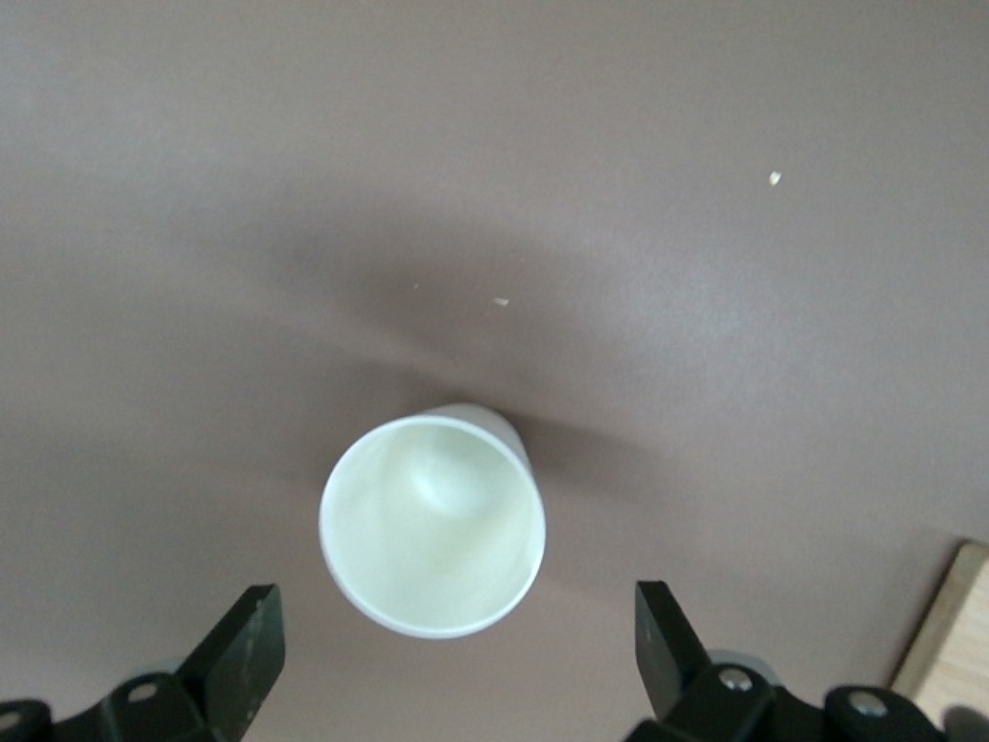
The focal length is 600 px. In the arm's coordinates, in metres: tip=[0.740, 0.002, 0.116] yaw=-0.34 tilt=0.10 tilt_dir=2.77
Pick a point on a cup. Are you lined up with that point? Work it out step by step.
Cup: at (430, 509)
Where the gripper would land: (497, 476)
Gap right in the picture ≈ -0.031 m
Gap up in the picture ≈ -0.015 m
Picture right, in the arm's axes = (cos(yaw), sin(yaw)) = (cos(-0.34), sin(-0.34)) = (0.943, -0.333)
Picture up, in the arm's axes = (-sin(yaw), cos(yaw)) = (0.333, 0.943)
Move = gap right × picture right + gap up × picture up = -0.031 × (0.943, -0.333) + (-0.015) × (0.333, 0.943) = (-0.034, -0.004) m
Target = tip + move = (0.740, 0.002) + (-0.034, -0.004) = (0.706, -0.002) m
Length of the move = √((-0.034)² + (-0.004)²) = 0.034 m
Lined up (within 0.02 m)? 0.034 ≥ 0.02, so no
